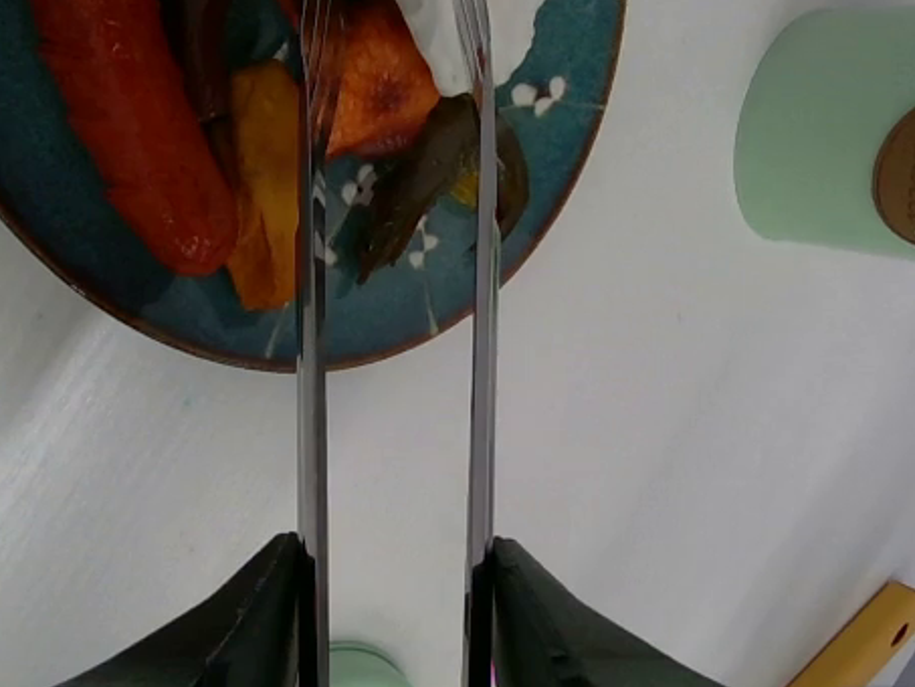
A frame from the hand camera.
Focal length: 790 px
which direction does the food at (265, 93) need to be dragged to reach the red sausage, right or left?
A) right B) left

B) left

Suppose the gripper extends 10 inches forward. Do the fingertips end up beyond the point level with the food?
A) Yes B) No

A) Yes

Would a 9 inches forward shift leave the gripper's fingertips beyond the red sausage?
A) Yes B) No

A) Yes

